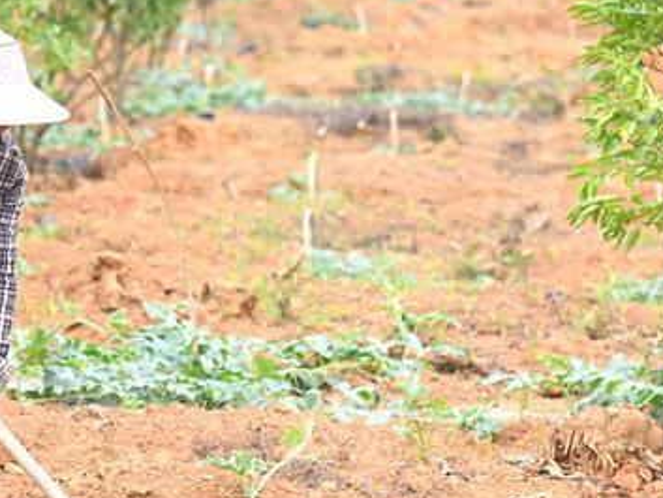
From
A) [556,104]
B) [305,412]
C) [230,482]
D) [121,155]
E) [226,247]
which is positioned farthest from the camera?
[556,104]

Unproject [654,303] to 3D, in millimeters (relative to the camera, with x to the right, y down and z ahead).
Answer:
(1593, 268, 18595)

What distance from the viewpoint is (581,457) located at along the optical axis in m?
12.9

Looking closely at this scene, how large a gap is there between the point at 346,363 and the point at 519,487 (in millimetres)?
2525

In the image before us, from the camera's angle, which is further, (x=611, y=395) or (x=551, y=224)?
(x=551, y=224)

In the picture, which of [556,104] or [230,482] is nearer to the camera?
[230,482]

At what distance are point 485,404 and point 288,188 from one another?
931cm

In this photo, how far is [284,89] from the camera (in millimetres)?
32831

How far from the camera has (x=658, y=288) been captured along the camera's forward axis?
18986 millimetres

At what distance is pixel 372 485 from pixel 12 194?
9.57ft

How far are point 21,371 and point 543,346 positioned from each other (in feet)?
11.1

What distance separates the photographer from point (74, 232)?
20675 millimetres

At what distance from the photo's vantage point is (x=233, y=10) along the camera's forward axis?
41337 mm

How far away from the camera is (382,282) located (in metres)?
18.4

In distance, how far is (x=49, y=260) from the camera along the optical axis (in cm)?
1902

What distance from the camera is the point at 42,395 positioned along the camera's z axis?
13773mm

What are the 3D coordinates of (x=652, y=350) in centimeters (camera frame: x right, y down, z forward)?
(143, 45, 1681)

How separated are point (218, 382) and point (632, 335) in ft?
12.4

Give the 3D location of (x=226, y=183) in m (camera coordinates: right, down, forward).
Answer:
(-0.67, -0.42, 23.97)

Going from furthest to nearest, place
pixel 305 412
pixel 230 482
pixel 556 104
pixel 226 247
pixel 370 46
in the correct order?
pixel 370 46
pixel 556 104
pixel 226 247
pixel 305 412
pixel 230 482

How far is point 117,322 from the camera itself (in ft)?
51.3

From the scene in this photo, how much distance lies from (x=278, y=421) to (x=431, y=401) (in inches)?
30.6
